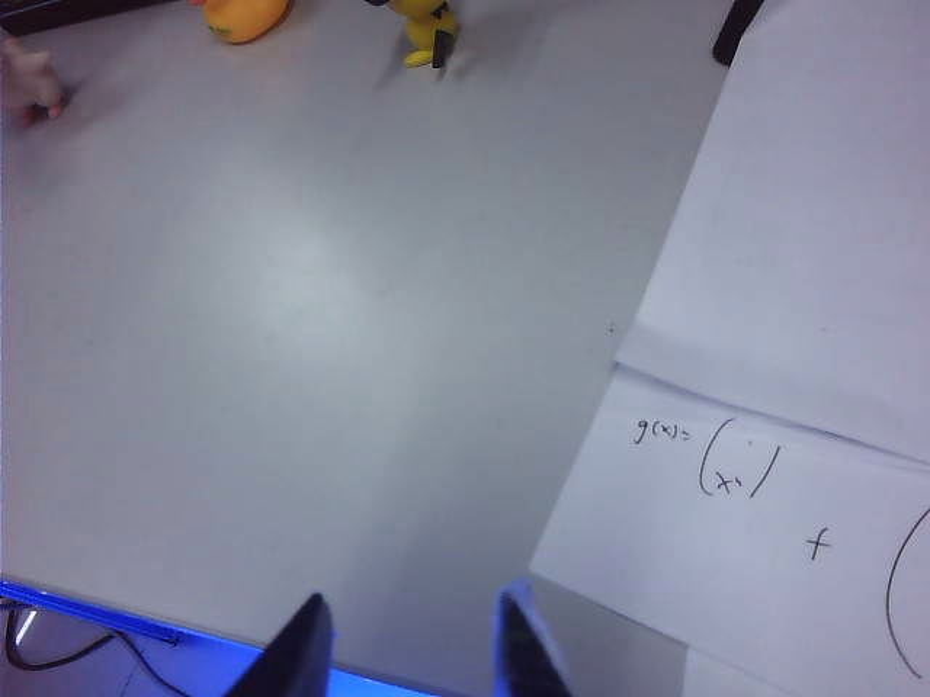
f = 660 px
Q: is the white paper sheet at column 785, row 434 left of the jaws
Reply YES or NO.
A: NO.
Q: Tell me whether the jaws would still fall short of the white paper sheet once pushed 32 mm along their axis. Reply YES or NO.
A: YES.
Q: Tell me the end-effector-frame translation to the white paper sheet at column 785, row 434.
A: Right: 86 mm, then down: 24 mm, then forward: 70 mm.
